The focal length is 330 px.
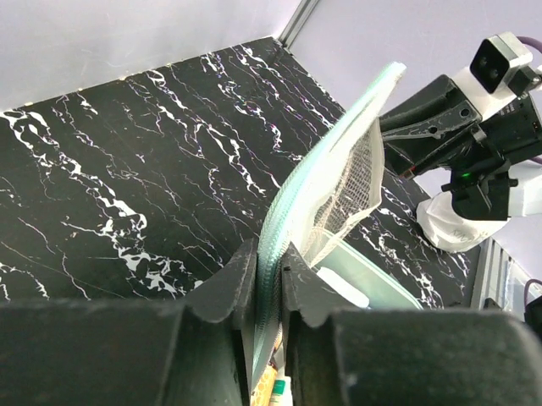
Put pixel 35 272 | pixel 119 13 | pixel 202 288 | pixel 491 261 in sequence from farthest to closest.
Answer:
pixel 491 261 > pixel 119 13 > pixel 35 272 > pixel 202 288

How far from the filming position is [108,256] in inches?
14.60

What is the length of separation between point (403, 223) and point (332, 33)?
1.586 feet

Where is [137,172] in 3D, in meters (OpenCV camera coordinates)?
(-0.180, -0.044, 0.440)

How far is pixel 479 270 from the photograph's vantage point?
0.746m

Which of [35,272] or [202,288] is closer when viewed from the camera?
[202,288]

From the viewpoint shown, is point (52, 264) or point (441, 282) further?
point (441, 282)

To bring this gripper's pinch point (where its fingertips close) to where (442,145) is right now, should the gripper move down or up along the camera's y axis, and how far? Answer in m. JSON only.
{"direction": "up", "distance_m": 0.084}

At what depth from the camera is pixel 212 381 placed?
0.057 metres

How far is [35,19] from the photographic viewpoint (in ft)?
1.105

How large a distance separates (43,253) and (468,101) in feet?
1.528

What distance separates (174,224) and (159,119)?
178mm

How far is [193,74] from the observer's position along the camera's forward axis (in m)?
0.593

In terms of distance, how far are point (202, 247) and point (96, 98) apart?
0.863 ft

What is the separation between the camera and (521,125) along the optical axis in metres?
0.360

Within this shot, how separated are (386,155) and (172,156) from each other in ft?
0.977

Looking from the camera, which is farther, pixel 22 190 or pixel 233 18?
pixel 233 18

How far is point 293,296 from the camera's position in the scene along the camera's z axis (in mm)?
85

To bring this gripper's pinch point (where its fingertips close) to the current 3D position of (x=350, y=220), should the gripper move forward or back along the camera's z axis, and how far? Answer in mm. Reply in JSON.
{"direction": "forward", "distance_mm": 74}

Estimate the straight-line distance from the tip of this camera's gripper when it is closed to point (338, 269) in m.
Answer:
0.346

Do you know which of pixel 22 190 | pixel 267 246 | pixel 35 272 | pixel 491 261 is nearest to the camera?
pixel 267 246

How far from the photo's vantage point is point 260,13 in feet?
2.219

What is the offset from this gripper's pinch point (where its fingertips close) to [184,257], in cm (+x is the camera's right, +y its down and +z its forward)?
(-10.9, 4.5, 26.5)

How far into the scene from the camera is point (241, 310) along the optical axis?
0.076 m

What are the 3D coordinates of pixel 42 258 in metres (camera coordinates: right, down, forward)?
(-0.237, 0.054, 0.338)

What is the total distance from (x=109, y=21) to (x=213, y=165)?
0.745ft

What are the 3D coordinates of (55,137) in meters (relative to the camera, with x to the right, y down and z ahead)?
(-0.270, -0.086, 0.407)
